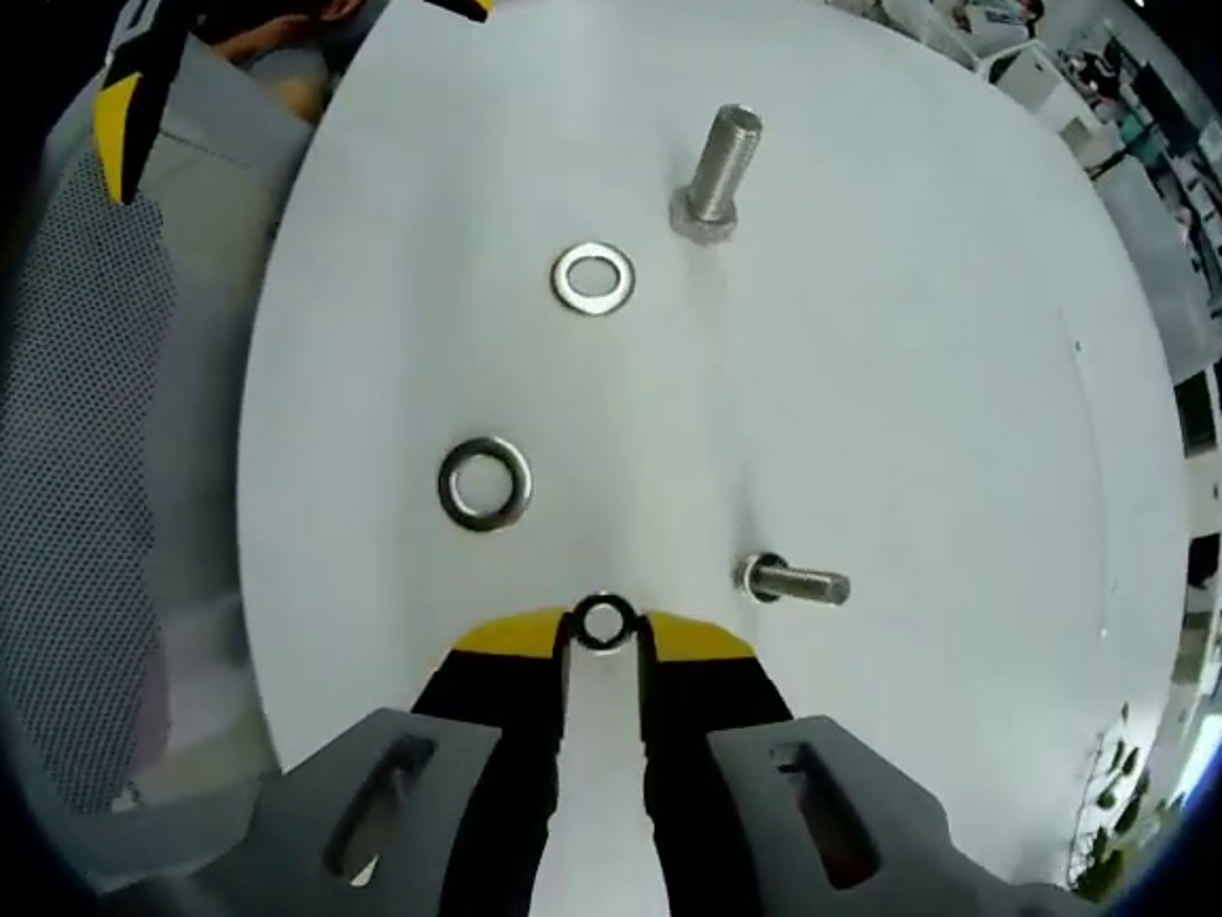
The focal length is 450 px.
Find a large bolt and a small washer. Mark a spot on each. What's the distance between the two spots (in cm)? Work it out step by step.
Large bolt: pixel (704, 212), depth ≈ 18.1 cm
Small washer: pixel (591, 250), depth ≈ 18.9 cm
Difference across the image ≈ 5.3 cm
Depth difference = 18.9 - 18.1 = 0.8 cm
Distance = sqrt(difference across the image^2 + depth difference^2) = sqrt(5.3^2 + 0.8^2) = 5.4 cm
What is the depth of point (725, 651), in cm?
8.2
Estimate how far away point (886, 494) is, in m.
0.166
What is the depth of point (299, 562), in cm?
15.2
